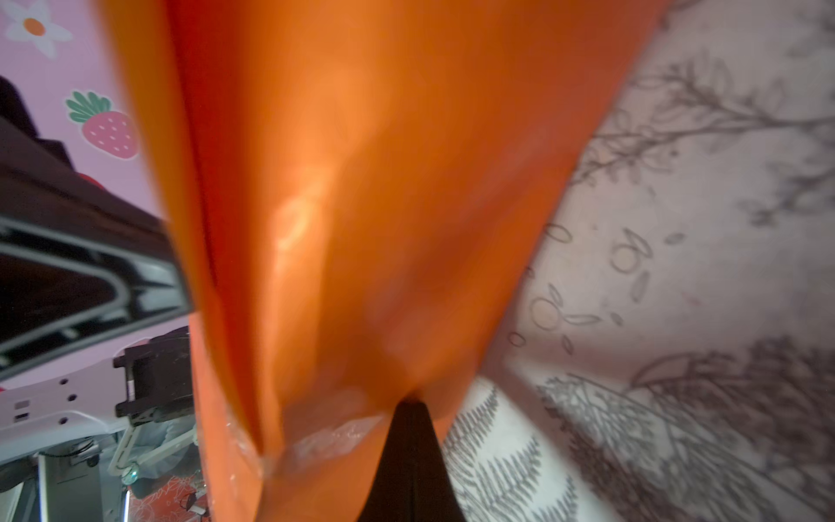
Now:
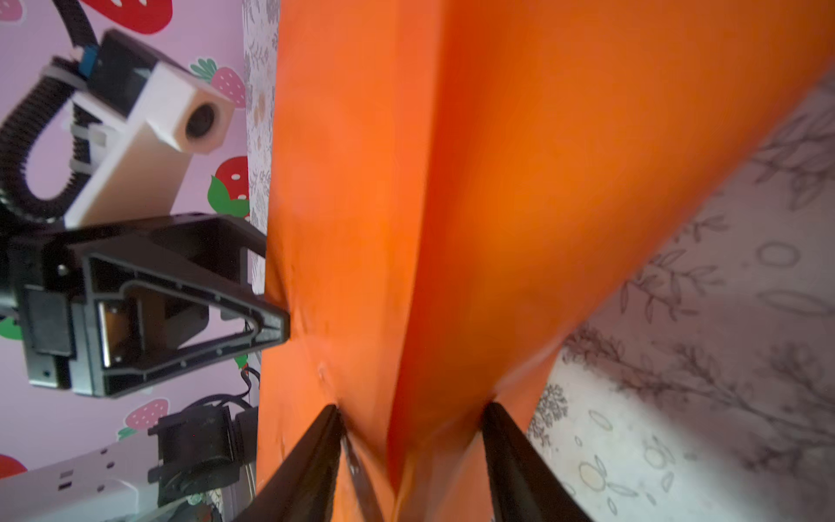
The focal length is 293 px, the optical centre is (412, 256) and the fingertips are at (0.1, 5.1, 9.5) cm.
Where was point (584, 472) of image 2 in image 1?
[536, 310]
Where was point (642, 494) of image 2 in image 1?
[605, 317]
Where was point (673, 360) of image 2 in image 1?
[660, 96]
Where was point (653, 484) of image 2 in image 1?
[620, 298]
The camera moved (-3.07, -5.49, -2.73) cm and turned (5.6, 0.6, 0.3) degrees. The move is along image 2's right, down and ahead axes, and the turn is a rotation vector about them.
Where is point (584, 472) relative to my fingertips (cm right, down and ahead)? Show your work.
In image 1: (536, 310)
Lens distortion: small, but non-square pixels can throw off triangulation
Estimated depth ≈ 11.4 cm
Right of the camera ≈ 6.7 cm
Down from the camera ≈ 7.9 cm
From the fingertips = (right, down, depth) - fingertips = (6.7, 7.9, 11.4) - (0.1, 5.1, 9.5) = (6.6, 2.8, 1.9) cm
Between the fingers? no
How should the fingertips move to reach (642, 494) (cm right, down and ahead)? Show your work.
In image 1: (605, 317)
Lens distortion: small, but non-square pixels can throw off triangulation
Estimated depth ≈ 10.0 cm
Right of the camera ≈ 7.9 cm
Down from the camera ≈ 7.6 cm
From the fingertips = (right, down, depth) - fingertips = (7.9, 7.6, 10.0) - (0.1, 5.1, 9.5) = (7.8, 2.5, 0.5) cm
Between the fingers? no
